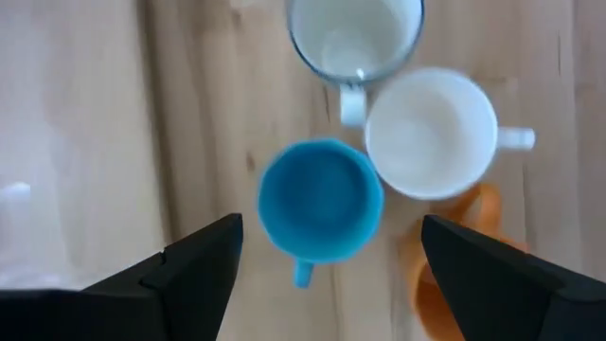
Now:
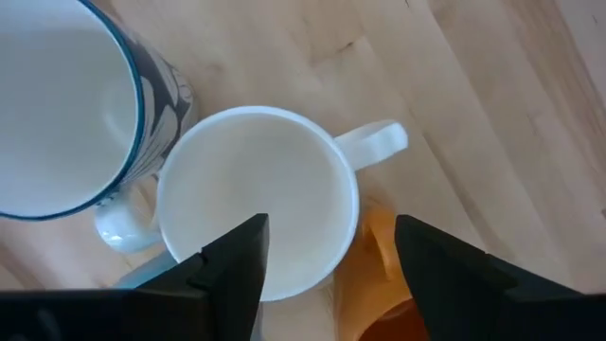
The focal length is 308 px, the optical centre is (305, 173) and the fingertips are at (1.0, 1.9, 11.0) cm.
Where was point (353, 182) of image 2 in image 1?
[492, 153]
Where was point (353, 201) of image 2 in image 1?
[485, 163]
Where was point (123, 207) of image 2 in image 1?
[363, 96]
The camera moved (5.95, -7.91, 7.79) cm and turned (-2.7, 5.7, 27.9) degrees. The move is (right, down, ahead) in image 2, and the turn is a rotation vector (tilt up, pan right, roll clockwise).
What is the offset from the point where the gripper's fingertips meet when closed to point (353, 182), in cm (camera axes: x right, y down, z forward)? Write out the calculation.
Same point in image 1: (492, 153)
Lens distortion: small
Without the rotation = (492, 153) rotated by (2.7, -5.7, -27.9) degrees = (422, 65)
Shift in y = 65 - 182 = -117 px
Pixels from centre = 65 - 173 = -108 px
Depth = (focal length * move down - pixels from centre * move ahead) / shift = (308 * (-7.91) - (-108) * 7.79) / (-117) = (-2436.28 - (-841.32)) / (-117) = -1594.96 / (-117) = 13.6 cm
Right of the camera = (x - centre x) * depth / focal length = (353 - 305) * 13.6 / 308 = 2.1 cm
Down from the camera = (y - centre y) * depth / focal length = (182 - 173) * 13.6 / 308 = 0.4 cm
From the fingertips = (right, down, depth) - fingertips = (2.1, 0.4, 13.6) - (1.0, 1.9, 11.0) = (1.1, -1.5, 2.6) cm
Between the fingers? no
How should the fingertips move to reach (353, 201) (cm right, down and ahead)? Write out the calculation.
Same point in image 1: (485, 163)
Lens distortion: small
Without the rotation = (485, 163) rotated by (2.7, -5.7, -27.9) degrees = (421, 77)
Shift in y = 77 - 201 = -124 px
Pixels from centre = 77 - 173 = -96 px
Depth = (focal length * move down - pixels from centre * move ahead) / shift = (308 * (-7.91) - (-96) * 7.79) / (-124) = (-2436.28 - (-747.84)) / (-124) = -1688.44 / (-124) = 13.6 cm
Right of the camera = (x - centre x) * depth / focal length = (353 - 305) * 13.6 / 308 = 2.1 cm
Down from the camera = (y - centre y) * depth / focal length = (201 - 173) * 13.6 / 308 = 1.2 cm
From the fingertips = (right, down, depth) - fingertips = (2.1, 1.2, 13.6) - (1.0, 1.9, 11.0) = (1.1, -0.7, 2.6) cm
Between the fingers? no
